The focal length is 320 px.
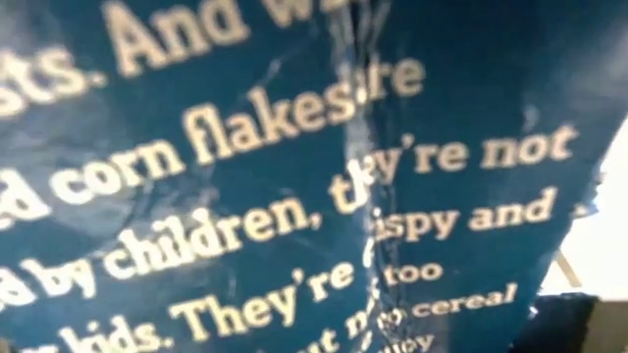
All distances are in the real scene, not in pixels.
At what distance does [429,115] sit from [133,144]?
0.144 ft

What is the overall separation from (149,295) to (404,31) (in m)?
0.059

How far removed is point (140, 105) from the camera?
0.044 metres

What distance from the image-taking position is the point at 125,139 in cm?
4.5

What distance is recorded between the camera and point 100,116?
0.044 metres

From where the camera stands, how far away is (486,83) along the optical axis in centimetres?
4.7

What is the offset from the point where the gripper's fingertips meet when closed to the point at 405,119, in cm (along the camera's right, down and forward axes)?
(0.4, -2.7, -6.1)

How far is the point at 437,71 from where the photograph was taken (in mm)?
46

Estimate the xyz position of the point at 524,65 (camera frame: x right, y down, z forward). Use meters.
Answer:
(0.031, -0.016, 0.046)

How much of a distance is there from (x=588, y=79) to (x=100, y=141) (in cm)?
7.1

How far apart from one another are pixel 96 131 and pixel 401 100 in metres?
0.044

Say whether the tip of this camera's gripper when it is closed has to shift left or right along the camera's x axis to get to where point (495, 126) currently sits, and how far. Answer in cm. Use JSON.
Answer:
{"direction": "right", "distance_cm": 1.8}

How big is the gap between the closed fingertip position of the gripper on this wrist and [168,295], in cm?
6.4

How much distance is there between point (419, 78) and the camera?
46 mm

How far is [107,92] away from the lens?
0.139 ft

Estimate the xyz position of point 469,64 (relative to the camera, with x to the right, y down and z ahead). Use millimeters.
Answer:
(23, -16, 45)

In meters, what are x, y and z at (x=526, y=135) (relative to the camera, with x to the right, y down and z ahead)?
(0.034, -0.006, 0.050)

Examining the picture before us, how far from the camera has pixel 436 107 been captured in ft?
0.158

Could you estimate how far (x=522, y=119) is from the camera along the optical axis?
0.161 feet
